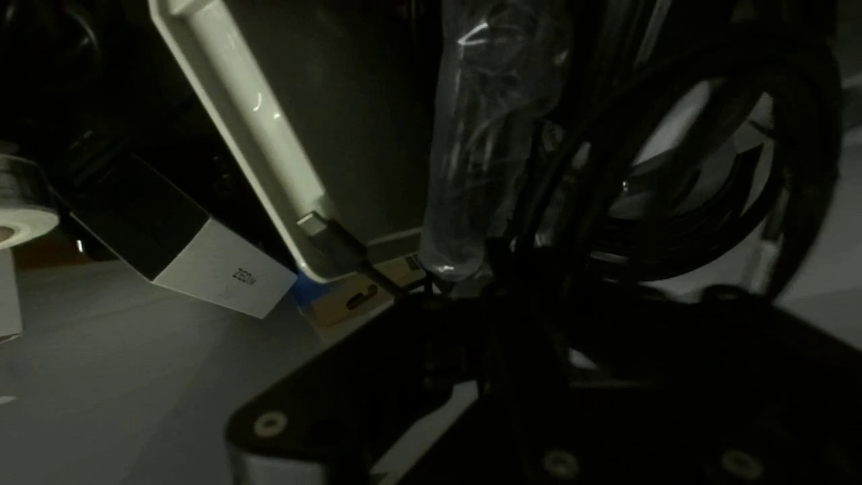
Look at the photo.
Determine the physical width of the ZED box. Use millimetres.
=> 45 mm.
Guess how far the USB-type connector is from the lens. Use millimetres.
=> 167 mm.
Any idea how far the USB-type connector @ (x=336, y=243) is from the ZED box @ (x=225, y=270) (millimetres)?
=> 167 mm.
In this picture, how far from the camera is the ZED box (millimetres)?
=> 303 mm.
